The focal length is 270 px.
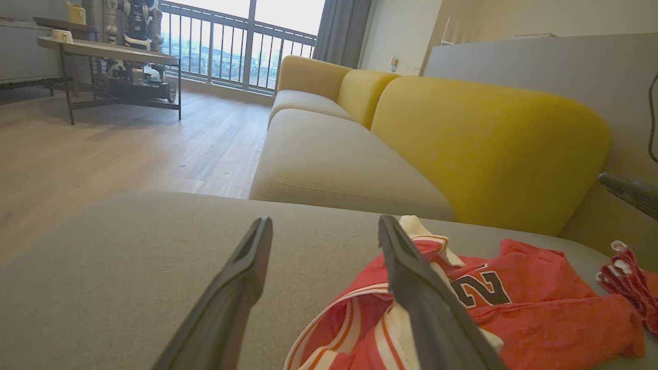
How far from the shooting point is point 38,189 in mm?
953

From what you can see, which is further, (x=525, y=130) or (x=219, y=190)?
(x=219, y=190)

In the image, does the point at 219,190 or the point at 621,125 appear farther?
the point at 219,190

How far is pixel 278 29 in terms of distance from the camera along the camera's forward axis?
3526 millimetres

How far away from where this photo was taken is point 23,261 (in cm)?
26.7

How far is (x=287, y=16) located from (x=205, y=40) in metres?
1.104

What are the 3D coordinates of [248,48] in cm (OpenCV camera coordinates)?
(-105.2, -178.2, 358.0)

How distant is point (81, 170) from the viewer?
1.141 metres

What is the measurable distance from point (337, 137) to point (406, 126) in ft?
1.114

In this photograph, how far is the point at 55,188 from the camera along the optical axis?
984mm

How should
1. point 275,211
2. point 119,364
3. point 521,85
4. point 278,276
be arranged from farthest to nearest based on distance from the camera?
point 521,85
point 275,211
point 278,276
point 119,364

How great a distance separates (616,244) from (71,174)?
1710 millimetres

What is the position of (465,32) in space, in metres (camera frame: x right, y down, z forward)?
(0.882, -0.986, 1.777)

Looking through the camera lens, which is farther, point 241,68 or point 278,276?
point 241,68

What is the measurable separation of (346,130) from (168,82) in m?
2.210

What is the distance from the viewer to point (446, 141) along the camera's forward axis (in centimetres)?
93.8

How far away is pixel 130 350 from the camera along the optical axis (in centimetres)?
19.7

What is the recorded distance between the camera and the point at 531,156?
67.9cm

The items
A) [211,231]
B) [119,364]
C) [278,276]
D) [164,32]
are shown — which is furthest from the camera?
[164,32]

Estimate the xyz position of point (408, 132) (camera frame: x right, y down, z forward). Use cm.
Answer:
(35.3, -23.0, 121.6)

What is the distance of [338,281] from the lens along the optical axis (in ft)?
1.017

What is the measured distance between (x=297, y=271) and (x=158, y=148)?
1.593 m

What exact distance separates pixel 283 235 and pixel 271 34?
381.8 centimetres
